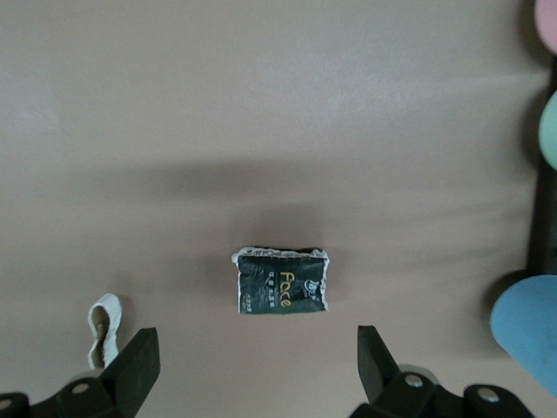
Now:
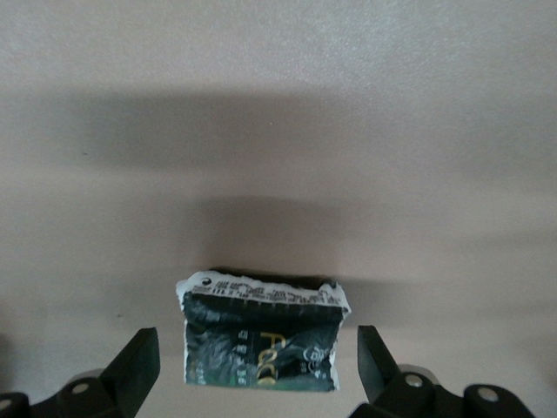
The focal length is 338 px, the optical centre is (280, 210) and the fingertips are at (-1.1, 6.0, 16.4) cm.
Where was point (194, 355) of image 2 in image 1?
[244, 292]
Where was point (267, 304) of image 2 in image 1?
[283, 258]
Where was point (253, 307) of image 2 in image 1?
[276, 260]
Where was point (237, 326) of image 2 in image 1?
[268, 271]
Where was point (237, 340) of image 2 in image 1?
[268, 278]
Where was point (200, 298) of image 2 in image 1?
[247, 257]
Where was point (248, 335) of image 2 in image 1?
[274, 274]
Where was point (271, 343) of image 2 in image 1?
[287, 278]
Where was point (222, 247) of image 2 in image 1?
[256, 234]
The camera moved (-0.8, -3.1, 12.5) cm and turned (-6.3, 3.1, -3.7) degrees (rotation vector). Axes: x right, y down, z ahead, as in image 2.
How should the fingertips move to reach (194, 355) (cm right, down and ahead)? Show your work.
Match in image 1: (244, 292)
Lens distortion: small
Corrected for the turn = (244, 292) rotated by (6.3, -3.1, 3.7) degrees = (222, 251)
Disparity in y = 251 - 355 = -104 px
Pixels from centre = 251 - 210 = 41 px
Depth = (focal length * move down - pixels from centre * move ahead) / disparity = (338 * (-3.1) - 41 * 12.5) / (-104) = (-1047.8 - 512.5) / (-104) = -1560.3 / (-104) = 15.0 cm
Right of the camera = (x - centre x) * depth / focal length = (194 - 280) * 15.0 / 338 = -3.8 cm
Down from the camera = (y - centre y) * depth / focal length = (355 - 210) * 15.0 / 338 = 6.4 cm
Offset = (right, down, depth) - fingertips = (-3.8, 6.4, 15.0) - (-1.1, 6.0, 16.4) = (-2.7, 0.4, -1.4) cm
Between the fingers? maybe
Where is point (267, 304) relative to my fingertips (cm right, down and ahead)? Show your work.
Match in image 1: (283, 258)
Lens distortion: small
Corrected for the turn = (283, 258) rotated by (6.3, -3.1, 3.7) degrees = (263, 220)
Disparity in y = 220 - 304 = -84 px
Pixels from centre = 220 - 210 = 10 px
Depth = (focal length * move down - pixels from centre * move ahead) / disparity = (338 * (-3.1) - 10 * 12.5) / (-84) = (-1047.8 - 125) / (-84) = -1172.8 / (-84) = 14.0 cm
Right of the camera = (x - centre x) * depth / focal length = (267 - 280) * 14.0 / 338 = -0.5 cm
Down from the camera = (y - centre y) * depth / focal length = (304 - 210) * 14.0 / 338 = 3.9 cm
Offset = (right, down, depth) - fingertips = (-0.5, 3.9, 14.0) - (-1.1, 6.0, 16.4) = (0.6, -2.1, -2.4) cm
Between the fingers? no
